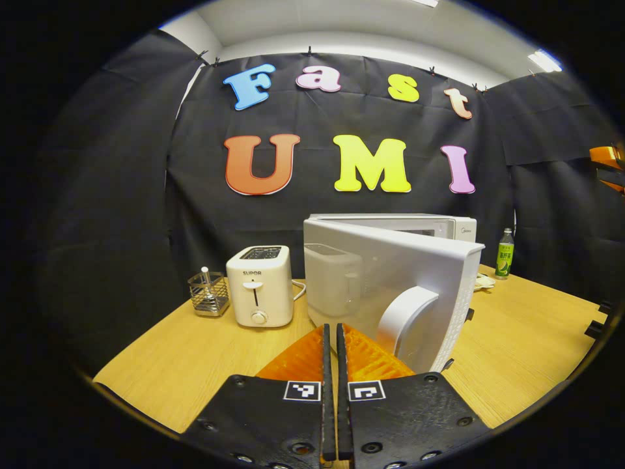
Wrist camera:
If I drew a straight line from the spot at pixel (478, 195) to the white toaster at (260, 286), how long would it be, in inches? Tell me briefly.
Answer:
Roughly 41.1 inches in a straight line.
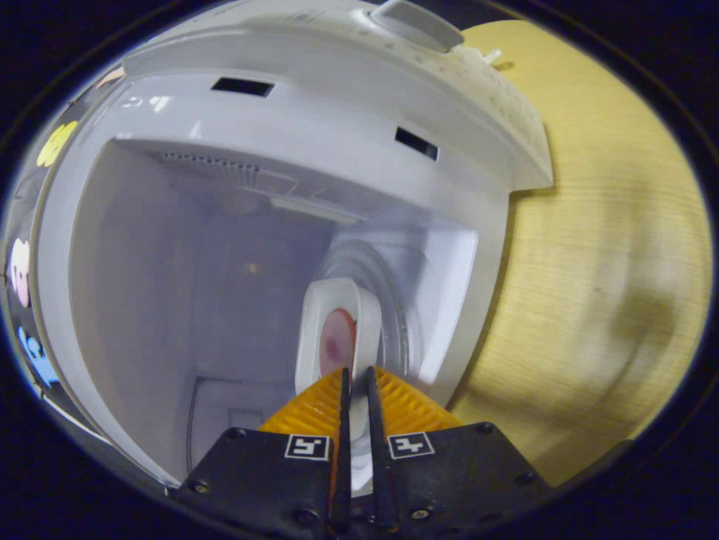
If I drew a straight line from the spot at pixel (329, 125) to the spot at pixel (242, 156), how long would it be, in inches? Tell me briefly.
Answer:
Roughly 1.3 inches in a straight line.
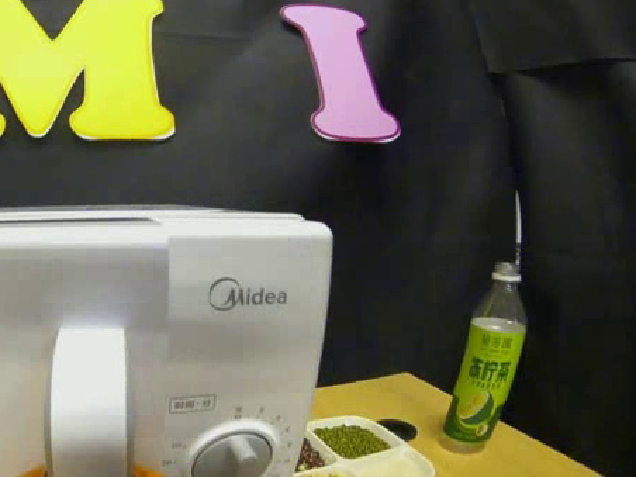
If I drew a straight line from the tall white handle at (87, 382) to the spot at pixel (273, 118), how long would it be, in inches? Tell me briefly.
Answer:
Roughly 21.8 inches in a straight line.
